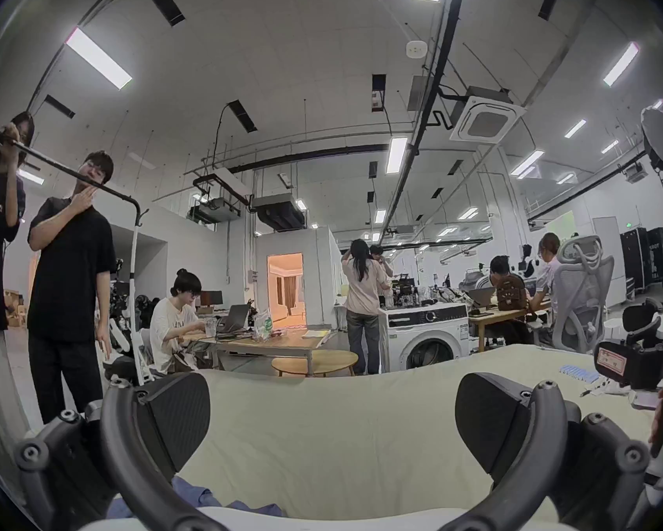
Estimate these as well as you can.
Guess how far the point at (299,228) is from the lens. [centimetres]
That's 674.3 centimetres.
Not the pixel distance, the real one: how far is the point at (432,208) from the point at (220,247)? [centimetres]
I get 803.2 centimetres.
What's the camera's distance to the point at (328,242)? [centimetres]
Close to 653.8 centimetres.
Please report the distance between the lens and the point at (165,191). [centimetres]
Roughly 588.6 centimetres from the viewpoint.
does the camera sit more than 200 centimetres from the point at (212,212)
Yep.
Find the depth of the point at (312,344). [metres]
The camera is 1.186 metres from the point at (312,344).
